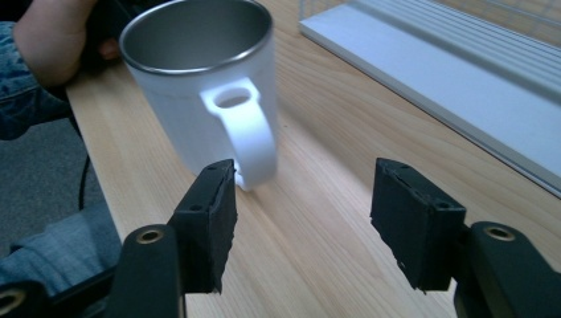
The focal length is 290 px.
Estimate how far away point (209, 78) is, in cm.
14.2
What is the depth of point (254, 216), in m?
0.198
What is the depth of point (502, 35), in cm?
29.1
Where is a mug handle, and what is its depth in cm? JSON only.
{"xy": [230, 101], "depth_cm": 15.2}
